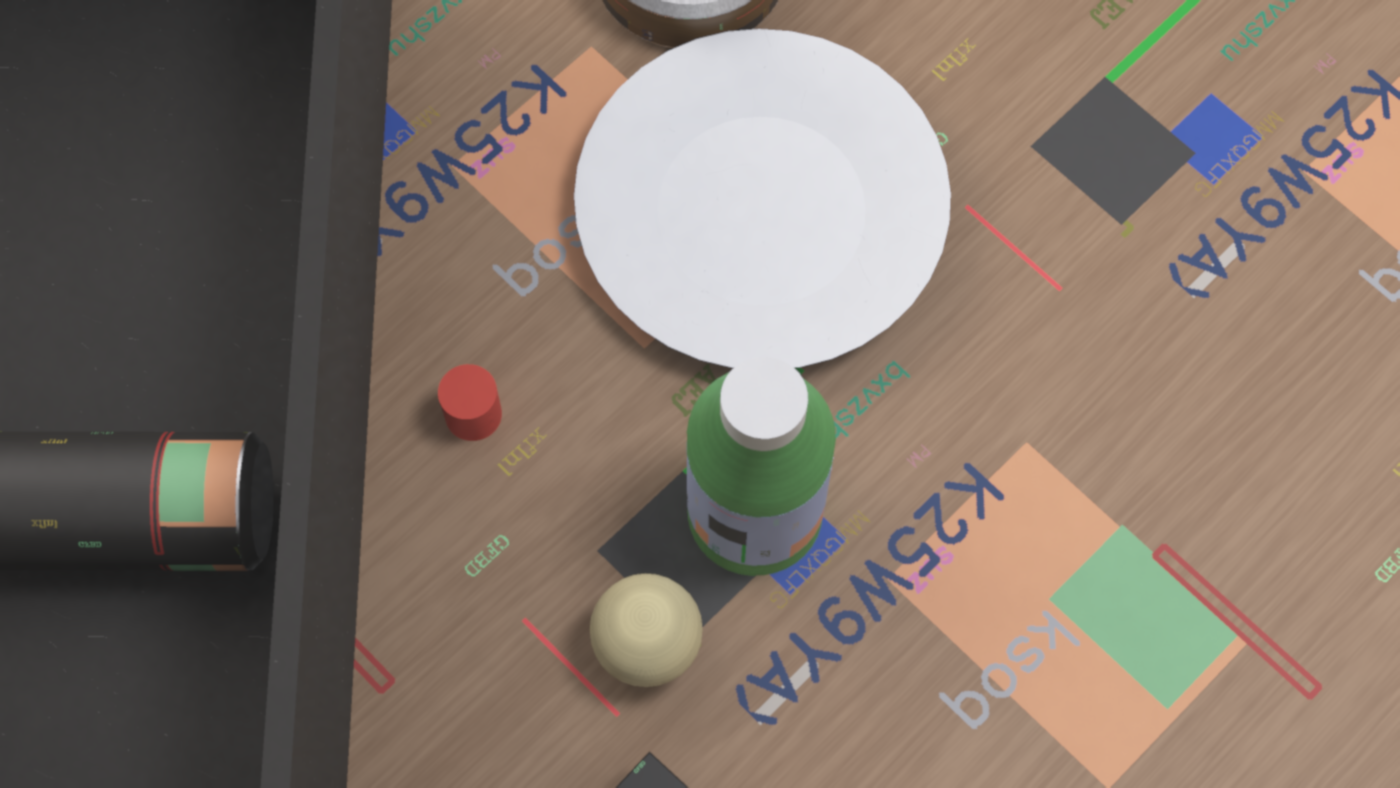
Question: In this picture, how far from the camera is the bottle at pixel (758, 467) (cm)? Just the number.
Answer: 79.5

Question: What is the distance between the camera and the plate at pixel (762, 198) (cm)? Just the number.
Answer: 94.4

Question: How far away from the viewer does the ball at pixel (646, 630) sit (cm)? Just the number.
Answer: 84.0

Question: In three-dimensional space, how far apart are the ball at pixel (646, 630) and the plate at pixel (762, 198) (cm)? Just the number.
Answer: 20.4

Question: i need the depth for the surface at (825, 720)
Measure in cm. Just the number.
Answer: 87.1

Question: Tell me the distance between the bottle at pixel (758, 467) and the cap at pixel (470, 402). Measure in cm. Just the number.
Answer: 14.6

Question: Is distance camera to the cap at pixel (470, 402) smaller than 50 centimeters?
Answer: no

